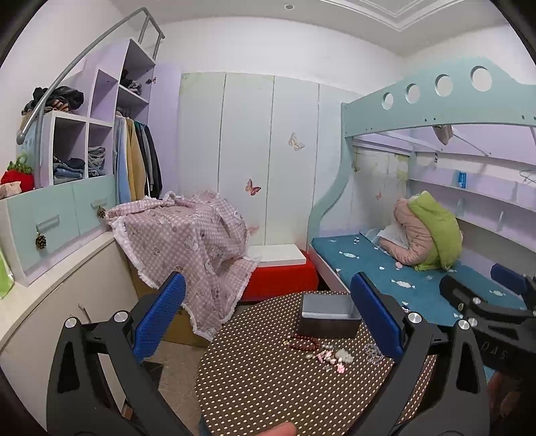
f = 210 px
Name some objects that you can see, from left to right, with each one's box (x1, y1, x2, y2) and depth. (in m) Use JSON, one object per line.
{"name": "pink checkered cloth", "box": [106, 192, 257, 341], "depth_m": 0.962}
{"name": "red storage box", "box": [241, 251, 319, 302], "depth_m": 1.462}
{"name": "white flat box", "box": [246, 244, 306, 267], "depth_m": 1.604}
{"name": "red beaded bracelet", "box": [286, 334, 320, 352], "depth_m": 0.397}
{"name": "dark brown box", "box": [297, 294, 362, 339], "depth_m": 0.497}
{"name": "pink pillow", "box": [380, 199, 433, 265], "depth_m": 1.172}

